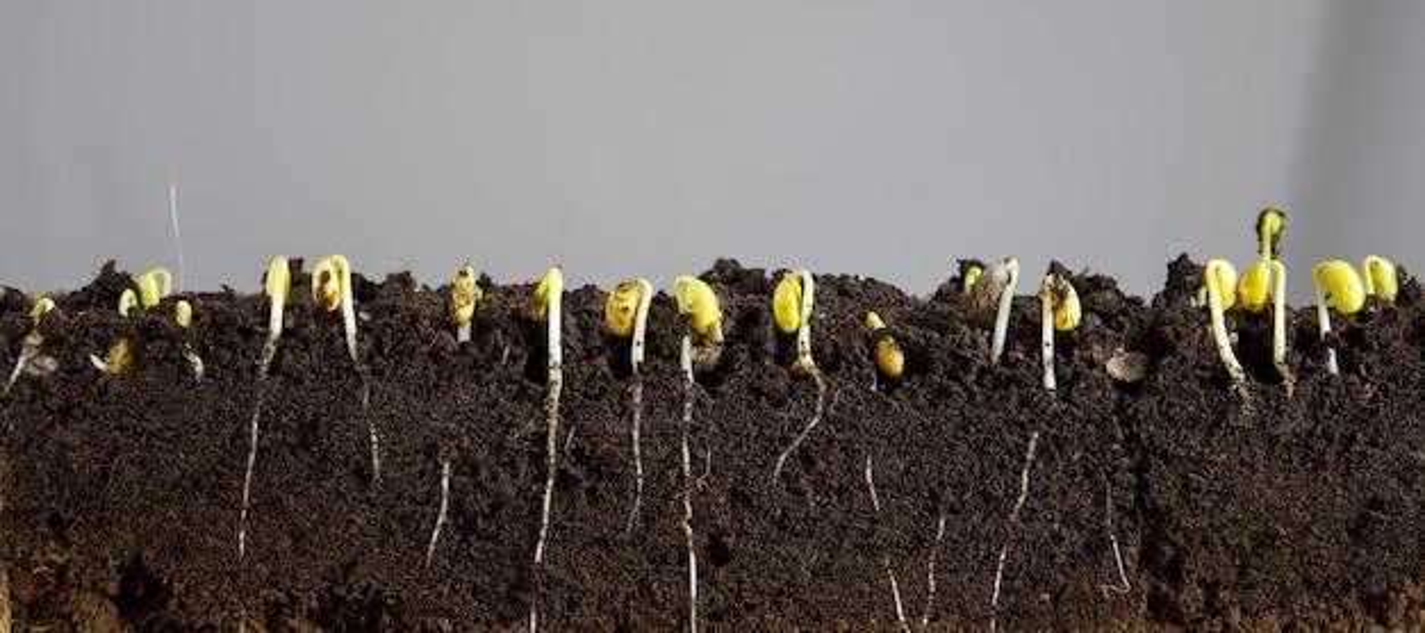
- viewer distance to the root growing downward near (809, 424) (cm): 64.2
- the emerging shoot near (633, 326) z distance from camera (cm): 63.6
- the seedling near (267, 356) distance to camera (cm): 62.7
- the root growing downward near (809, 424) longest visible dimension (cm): 3.1
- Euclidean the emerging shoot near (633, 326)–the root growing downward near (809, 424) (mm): 54
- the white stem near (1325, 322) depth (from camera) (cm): 65.9
